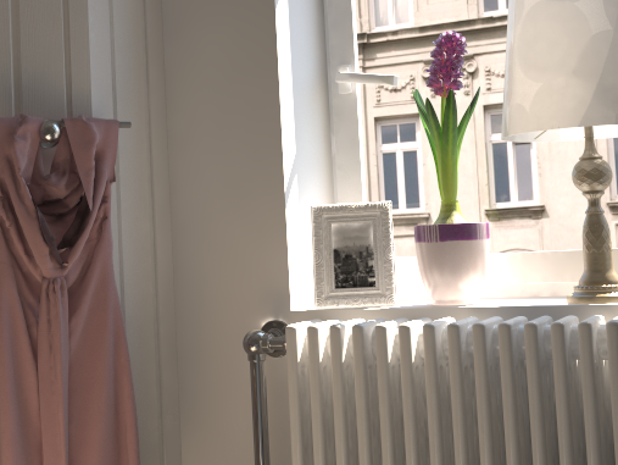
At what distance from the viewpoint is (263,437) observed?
2.23 metres

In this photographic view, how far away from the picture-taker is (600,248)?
6.91 feet

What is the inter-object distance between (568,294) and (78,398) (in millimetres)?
988

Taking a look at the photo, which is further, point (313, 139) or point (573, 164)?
point (313, 139)

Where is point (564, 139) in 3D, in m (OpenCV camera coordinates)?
(0.55, -0.20, 2.30)

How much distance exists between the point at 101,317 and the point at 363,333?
53 centimetres

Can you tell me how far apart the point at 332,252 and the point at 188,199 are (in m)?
0.35

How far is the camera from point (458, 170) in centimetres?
242

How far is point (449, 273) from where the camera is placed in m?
2.21

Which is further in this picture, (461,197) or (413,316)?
(461,197)

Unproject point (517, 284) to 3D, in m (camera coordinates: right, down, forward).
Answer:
(0.46, 0.11, 2.38)

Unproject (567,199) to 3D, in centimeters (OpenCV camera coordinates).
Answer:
(55, -7, 232)

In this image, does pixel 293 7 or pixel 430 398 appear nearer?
pixel 430 398

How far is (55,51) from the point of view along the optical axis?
216 cm

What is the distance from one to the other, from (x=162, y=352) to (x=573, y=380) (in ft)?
2.96

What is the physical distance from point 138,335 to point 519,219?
86 cm

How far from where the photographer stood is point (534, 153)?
2.35 m

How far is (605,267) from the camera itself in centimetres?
211

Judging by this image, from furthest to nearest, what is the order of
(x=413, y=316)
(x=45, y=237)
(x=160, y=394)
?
(x=160, y=394)
(x=413, y=316)
(x=45, y=237)

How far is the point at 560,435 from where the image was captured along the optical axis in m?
1.92

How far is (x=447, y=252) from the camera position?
7.23 ft

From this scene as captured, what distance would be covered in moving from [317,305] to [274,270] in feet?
0.40

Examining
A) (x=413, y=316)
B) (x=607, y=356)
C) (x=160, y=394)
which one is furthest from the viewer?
(x=160, y=394)
